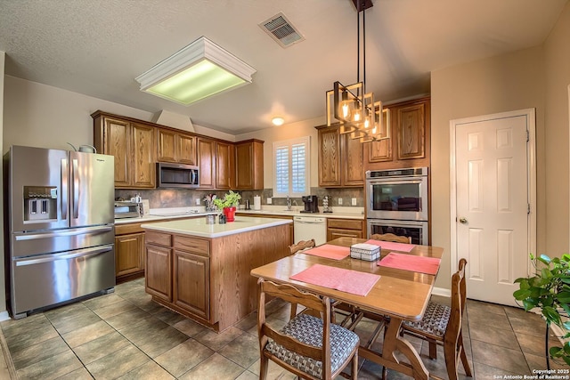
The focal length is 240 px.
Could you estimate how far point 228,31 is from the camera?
220 centimetres

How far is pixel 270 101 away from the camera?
153 inches

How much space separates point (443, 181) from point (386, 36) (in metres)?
1.83

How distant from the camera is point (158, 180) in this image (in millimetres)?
4082

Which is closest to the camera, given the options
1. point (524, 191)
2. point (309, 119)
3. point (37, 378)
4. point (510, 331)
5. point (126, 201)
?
point (37, 378)

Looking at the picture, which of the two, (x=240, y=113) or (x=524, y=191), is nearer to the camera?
(x=524, y=191)

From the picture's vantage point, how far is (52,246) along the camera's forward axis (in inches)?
106

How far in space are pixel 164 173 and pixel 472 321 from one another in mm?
4641

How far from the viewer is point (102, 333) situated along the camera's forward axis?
2.20m

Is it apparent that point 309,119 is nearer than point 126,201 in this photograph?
No

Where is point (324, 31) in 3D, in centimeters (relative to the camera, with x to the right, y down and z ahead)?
(37, -148, 222)

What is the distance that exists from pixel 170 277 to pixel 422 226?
308 cm

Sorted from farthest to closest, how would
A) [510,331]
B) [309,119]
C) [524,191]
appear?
[309,119], [524,191], [510,331]

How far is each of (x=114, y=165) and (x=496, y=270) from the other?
5.12 m

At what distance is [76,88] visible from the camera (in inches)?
132

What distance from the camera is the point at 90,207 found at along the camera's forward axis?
2.97 metres

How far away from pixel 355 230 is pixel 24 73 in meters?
4.80

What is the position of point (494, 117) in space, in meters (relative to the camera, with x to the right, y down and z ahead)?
(2.37, -0.81, 2.69)

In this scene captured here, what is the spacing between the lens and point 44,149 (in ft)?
8.69

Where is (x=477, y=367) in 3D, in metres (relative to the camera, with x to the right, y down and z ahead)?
(1.40, 1.29, 1.73)

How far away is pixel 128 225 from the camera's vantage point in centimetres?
350

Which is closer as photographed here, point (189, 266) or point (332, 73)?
point (189, 266)

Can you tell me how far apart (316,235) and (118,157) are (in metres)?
3.33
